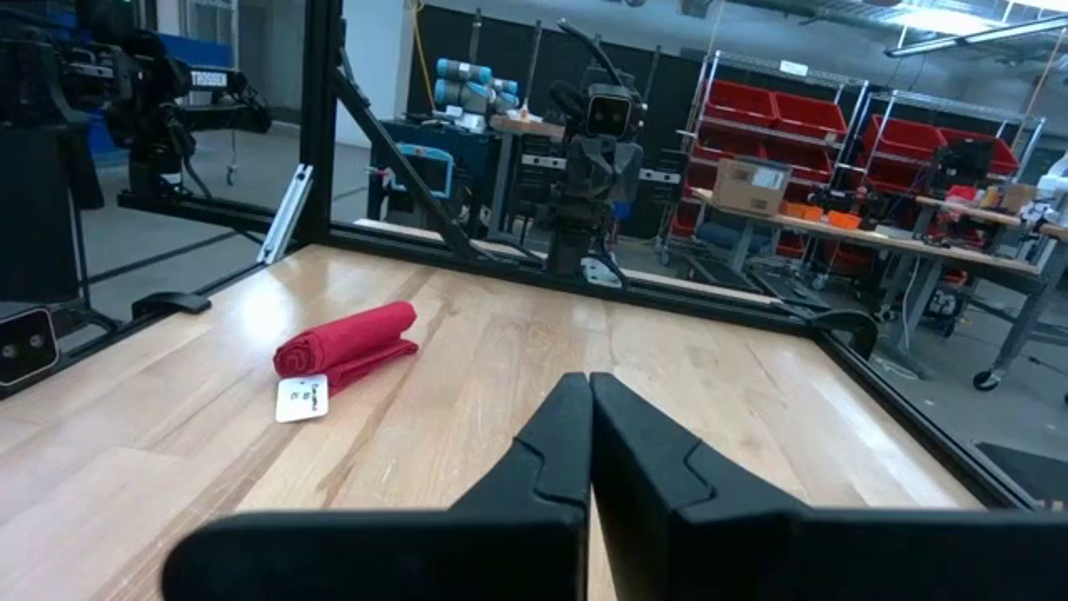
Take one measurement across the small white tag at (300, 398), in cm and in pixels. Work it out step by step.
Real span ≈ 3.4 cm
Endpoints: (277, 401), (328, 395)
Apparent span = √((328 - 277)² + (401 - 395)²) = 51 px
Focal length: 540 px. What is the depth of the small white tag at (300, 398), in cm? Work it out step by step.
Depth = focal length × real span / apparent span = 540 × 3.4 / 51 = 36.0 cm
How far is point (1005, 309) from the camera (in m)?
2.830
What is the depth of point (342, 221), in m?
0.766
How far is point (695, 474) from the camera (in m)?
0.066
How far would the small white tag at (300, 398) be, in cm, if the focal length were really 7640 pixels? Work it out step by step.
Depth = focal length × real span / apparent span = 7640 × 3.4 / 51 = 509.3 cm
